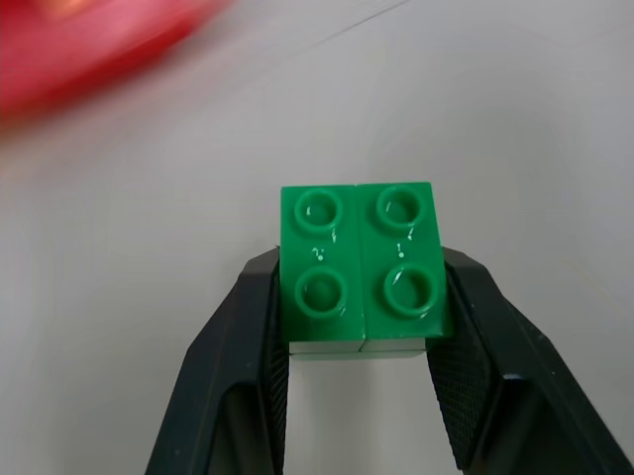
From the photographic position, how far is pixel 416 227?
7.9cm

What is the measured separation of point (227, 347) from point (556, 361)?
0.170 feet

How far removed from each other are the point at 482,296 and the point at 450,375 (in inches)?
0.68

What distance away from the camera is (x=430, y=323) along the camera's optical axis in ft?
0.235

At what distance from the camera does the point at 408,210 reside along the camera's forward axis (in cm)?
8.1

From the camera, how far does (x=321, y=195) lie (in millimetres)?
81

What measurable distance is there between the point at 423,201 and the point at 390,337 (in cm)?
2.8

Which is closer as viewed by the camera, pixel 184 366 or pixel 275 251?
pixel 184 366

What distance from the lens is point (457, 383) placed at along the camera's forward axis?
0.234ft

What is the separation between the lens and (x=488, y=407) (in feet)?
0.198

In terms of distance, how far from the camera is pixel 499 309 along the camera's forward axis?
0.219 ft

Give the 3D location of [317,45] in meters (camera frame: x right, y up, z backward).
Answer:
(0.000, 0.095, -0.190)

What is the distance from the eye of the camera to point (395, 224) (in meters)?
0.077

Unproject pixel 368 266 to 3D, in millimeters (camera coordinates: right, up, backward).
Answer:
(10, -5, -77)

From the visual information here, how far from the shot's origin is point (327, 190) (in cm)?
8.1

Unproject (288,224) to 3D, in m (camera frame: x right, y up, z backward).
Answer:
(-0.006, 0.003, -0.081)
